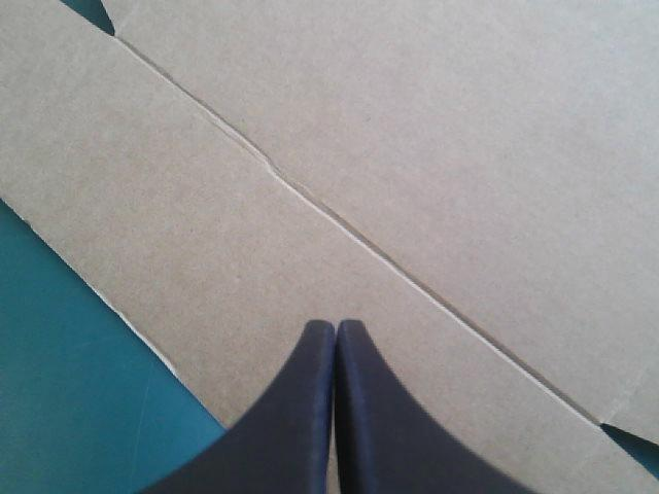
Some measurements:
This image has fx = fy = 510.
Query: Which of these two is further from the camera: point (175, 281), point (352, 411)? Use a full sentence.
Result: Of the pair point (175, 281) and point (352, 411), the one farther out is point (175, 281).
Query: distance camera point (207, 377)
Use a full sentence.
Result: The camera's distance to point (207, 377) comes out to 21.6 centimetres.
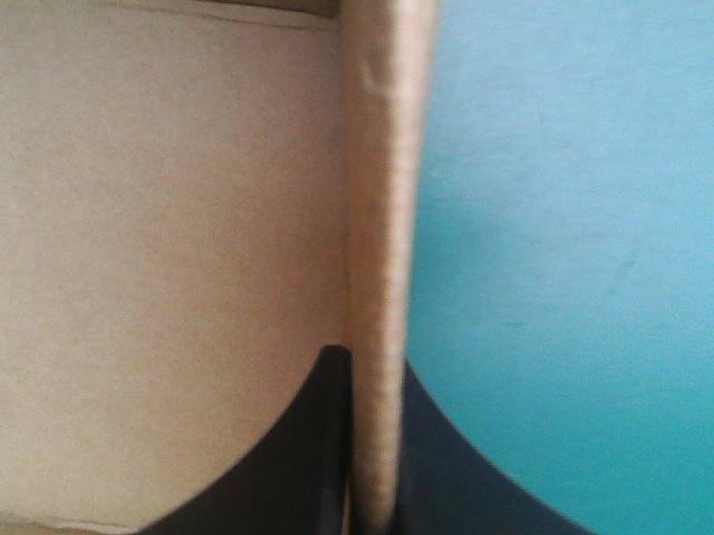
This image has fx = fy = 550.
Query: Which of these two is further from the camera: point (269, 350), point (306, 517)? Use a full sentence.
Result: Of the pair point (269, 350) and point (306, 517), the one farther out is point (269, 350).
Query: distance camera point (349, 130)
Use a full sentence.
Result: The camera's distance to point (349, 130) comes out to 15.2 centimetres.
